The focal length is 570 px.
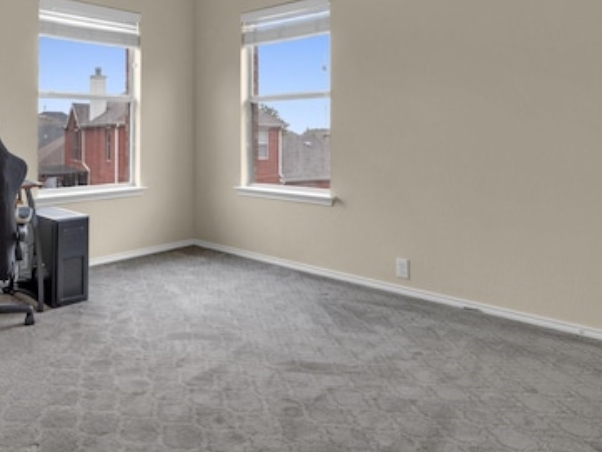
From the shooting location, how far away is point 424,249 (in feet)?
13.1

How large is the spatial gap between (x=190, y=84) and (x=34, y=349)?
318 centimetres

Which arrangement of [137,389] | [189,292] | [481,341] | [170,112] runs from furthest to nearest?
[170,112] → [189,292] → [481,341] → [137,389]

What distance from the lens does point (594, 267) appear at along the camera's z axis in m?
3.34

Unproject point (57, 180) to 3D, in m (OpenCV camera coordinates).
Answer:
(-2.02, -0.37, 4.56)

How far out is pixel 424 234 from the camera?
3990 millimetres

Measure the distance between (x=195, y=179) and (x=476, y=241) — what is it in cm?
281

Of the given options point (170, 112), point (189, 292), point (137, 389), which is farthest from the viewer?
point (170, 112)

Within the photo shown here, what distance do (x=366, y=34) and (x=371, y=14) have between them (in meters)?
0.14

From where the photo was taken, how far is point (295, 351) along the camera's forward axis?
9.99 ft

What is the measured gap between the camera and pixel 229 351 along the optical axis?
9.88 ft

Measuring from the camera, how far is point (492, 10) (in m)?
3.51

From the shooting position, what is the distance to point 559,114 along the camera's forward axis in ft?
11.0

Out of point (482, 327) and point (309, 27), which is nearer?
point (482, 327)

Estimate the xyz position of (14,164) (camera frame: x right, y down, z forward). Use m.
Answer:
(-1.49, -0.32, 2.84)

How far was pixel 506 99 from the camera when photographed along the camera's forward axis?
3.53m

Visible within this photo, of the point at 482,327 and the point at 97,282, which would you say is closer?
the point at 482,327

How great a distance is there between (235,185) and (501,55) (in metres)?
2.54

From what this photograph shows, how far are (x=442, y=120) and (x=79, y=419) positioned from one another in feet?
9.16

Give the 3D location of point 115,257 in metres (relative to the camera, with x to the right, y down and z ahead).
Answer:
(-1.62, 0.28, 4.90)

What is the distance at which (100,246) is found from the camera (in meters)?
4.78

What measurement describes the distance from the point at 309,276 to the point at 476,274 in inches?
51.9

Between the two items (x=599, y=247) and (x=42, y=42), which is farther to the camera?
(x=42, y=42)
